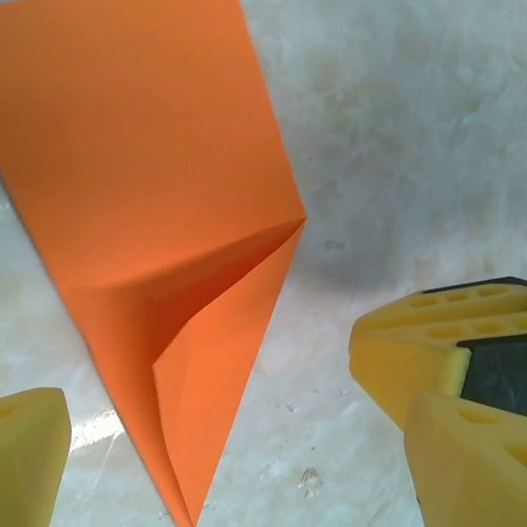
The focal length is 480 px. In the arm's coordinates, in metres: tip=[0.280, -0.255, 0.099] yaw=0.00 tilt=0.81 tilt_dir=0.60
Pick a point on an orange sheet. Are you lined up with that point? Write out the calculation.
Orange sheet: pixel (116, 97)
Going straight down, the gripper lands at: (75, 337)
Error right in the image ≈ 0.013 m
Error up in the image ≈ 0.078 m
Image right, in the arm's axes = (cos(yaw), sin(yaw)) = (cos(0.00), sin(0.00)) = (1.000, 0.000)
Image up, in the arm's axes = (-sin(yaw), cos(yaw)) = (0.000, 1.000)
Move = error right × image right + error up × image up = 0.013 × (1.000, 0.000) + 0.078 × (0.000, 1.000) = (0.013, 0.078) m
Target = tip + move = (0.280, -0.255) + (0.013, 0.078) = (0.293, -0.177) m
Distance to move = √(0.013² + 0.078²) = 0.079 m
Lined up (within 0.02 m)? 0.079 ≥ 0.02, so no
